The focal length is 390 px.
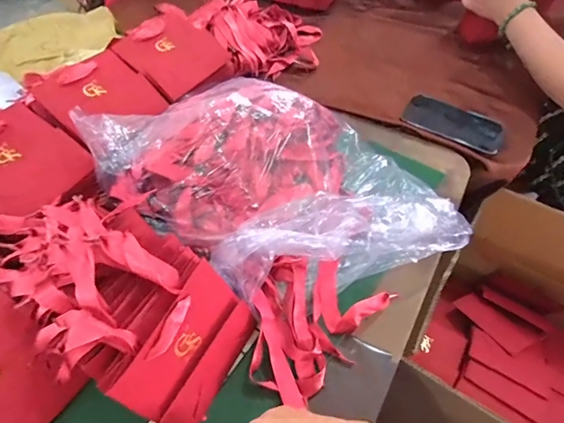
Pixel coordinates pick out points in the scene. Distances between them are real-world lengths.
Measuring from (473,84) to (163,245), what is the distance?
64.0 cm

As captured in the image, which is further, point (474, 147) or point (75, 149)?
point (474, 147)

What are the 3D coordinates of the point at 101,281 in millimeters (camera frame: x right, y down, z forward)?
(-177, 69, 380)

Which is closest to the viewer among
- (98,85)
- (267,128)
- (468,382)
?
(267,128)

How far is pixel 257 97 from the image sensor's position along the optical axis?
0.53 meters

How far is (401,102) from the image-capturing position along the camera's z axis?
2.268ft

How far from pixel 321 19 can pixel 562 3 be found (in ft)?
1.59

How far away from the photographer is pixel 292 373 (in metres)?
0.43

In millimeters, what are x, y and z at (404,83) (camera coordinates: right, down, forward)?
(228, -239, 723)

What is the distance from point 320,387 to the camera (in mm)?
424

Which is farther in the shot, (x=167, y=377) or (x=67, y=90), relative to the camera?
(x=67, y=90)

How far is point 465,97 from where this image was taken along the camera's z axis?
700 millimetres

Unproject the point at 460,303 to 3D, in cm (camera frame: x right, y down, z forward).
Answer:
(36.0, 18.6, 78.2)

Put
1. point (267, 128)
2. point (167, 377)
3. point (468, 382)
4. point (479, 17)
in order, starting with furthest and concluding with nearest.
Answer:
point (479, 17) > point (468, 382) > point (267, 128) > point (167, 377)

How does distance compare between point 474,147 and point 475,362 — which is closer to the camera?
point 474,147

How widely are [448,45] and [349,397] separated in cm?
69.9

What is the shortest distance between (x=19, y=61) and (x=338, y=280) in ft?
2.51

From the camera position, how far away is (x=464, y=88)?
2.344ft

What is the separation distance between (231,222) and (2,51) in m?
0.66

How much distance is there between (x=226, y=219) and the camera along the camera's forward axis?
20.06 inches

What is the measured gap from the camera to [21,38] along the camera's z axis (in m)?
0.82

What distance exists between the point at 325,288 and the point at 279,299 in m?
0.06

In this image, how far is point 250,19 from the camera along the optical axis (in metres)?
0.77
